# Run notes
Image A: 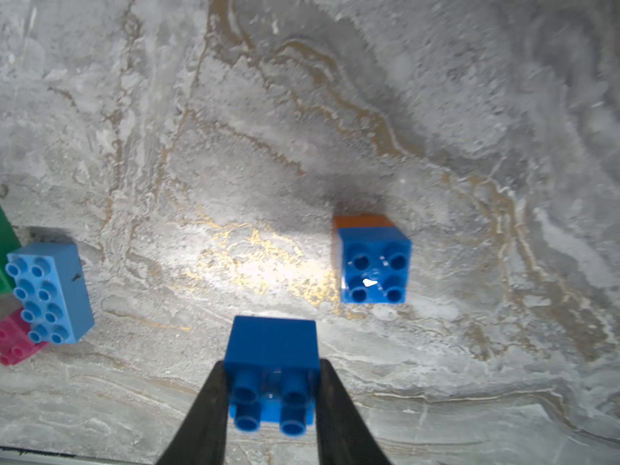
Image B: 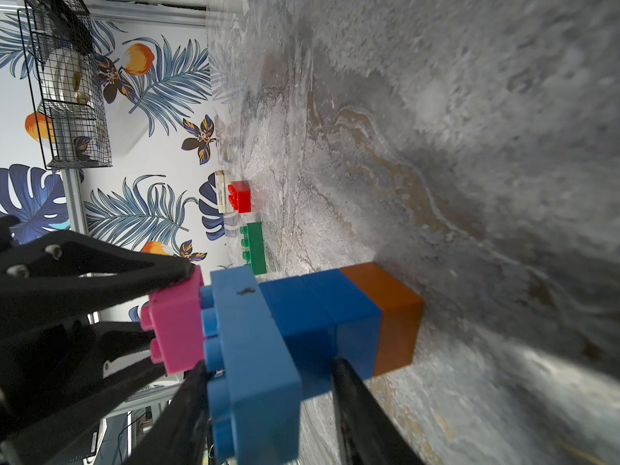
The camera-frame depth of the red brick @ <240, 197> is 35.5 centimetres.
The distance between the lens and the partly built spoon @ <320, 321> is 9.1 centimetres.
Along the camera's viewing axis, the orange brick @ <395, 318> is 10.2 centimetres out.
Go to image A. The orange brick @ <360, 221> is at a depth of 15.6 centimetres.
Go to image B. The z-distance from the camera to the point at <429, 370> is 11.0 centimetres.
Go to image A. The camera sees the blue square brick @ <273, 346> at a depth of 9.2 centimetres.
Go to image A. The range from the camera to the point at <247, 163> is 15.0 centimetres.
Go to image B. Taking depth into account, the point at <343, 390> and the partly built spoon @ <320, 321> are 2.0 centimetres apart.
